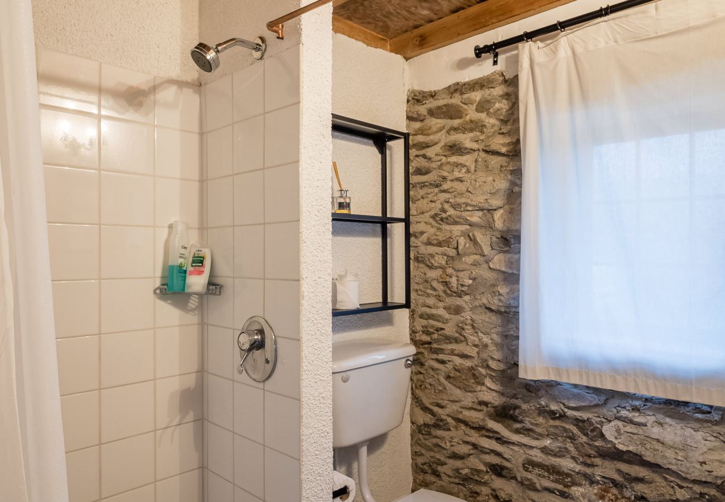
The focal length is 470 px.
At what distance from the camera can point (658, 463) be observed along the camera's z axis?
156 centimetres

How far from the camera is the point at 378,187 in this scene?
2201mm

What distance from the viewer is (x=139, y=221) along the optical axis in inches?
56.8

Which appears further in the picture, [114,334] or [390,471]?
[390,471]

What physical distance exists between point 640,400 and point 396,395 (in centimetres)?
87

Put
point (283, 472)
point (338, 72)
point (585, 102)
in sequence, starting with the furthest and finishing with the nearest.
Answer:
point (338, 72), point (585, 102), point (283, 472)

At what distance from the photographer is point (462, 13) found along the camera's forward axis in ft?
6.79

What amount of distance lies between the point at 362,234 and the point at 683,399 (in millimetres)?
1301

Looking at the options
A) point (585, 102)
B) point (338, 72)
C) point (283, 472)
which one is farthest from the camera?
point (338, 72)

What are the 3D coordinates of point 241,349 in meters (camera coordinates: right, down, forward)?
(-0.35, 0.28, 1.36)

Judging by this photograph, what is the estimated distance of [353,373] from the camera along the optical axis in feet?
5.79

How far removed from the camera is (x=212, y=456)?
154cm

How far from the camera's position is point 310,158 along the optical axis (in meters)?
1.26

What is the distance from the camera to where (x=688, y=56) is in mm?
1464

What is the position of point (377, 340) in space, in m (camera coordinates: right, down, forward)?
(0.06, 0.39, 2.07)

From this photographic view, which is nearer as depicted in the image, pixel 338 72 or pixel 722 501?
pixel 722 501

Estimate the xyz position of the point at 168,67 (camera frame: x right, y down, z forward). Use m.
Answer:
(-0.62, -0.58, 1.52)

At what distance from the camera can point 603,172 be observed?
1627 millimetres

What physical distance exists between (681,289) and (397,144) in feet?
4.26

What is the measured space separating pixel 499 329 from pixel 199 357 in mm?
1158

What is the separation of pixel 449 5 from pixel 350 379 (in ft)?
5.24

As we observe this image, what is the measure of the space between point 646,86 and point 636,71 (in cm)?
6

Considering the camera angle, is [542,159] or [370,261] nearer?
[542,159]
